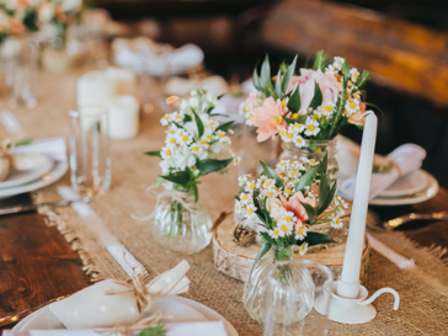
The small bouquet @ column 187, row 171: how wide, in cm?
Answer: Maybe 12.9 centimeters.
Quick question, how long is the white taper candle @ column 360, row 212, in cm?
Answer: About 24.0 centimeters, I think.
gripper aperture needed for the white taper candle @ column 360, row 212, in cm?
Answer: About 1.9 centimeters across.
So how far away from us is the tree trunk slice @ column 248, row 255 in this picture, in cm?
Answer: Around 118.1 centimeters.
